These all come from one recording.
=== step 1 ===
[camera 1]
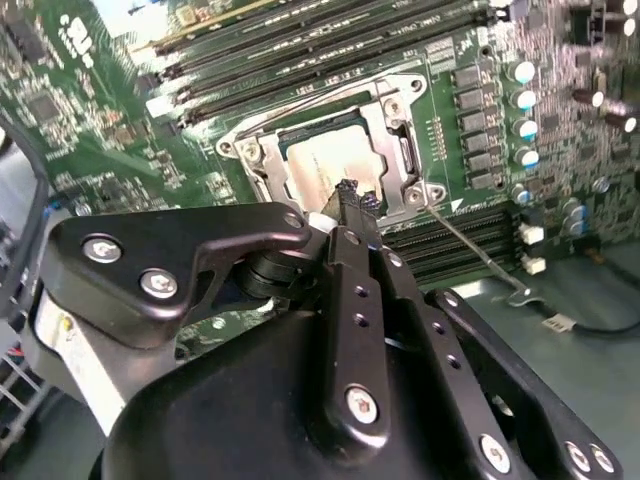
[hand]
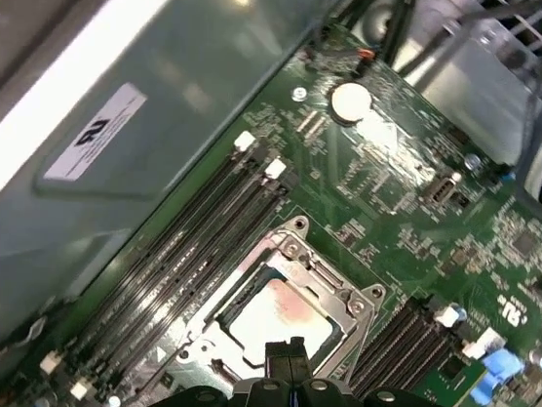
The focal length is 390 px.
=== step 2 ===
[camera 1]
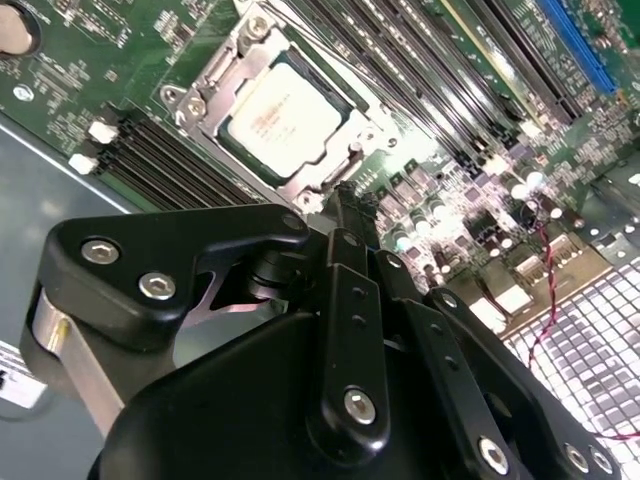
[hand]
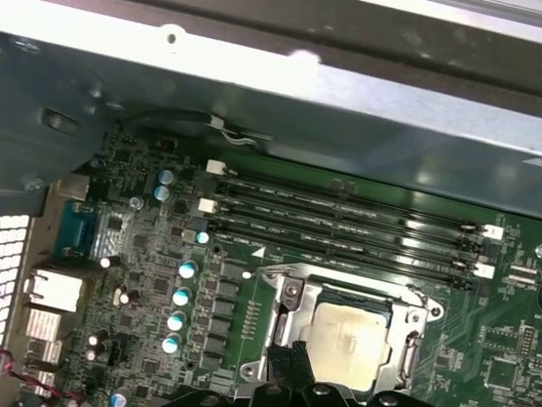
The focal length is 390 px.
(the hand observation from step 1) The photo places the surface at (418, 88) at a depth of 22 cm.
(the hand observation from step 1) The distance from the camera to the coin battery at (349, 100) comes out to 20 cm.
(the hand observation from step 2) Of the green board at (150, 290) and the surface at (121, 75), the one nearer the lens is the surface at (121, 75).
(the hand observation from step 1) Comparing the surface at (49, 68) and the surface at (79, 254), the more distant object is the surface at (79, 254).
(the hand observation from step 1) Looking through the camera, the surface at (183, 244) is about 20 cm away.
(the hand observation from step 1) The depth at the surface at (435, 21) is 23 cm.
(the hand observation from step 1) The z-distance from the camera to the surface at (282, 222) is 21 cm.
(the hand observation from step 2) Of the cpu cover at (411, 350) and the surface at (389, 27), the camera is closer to the surface at (389, 27).
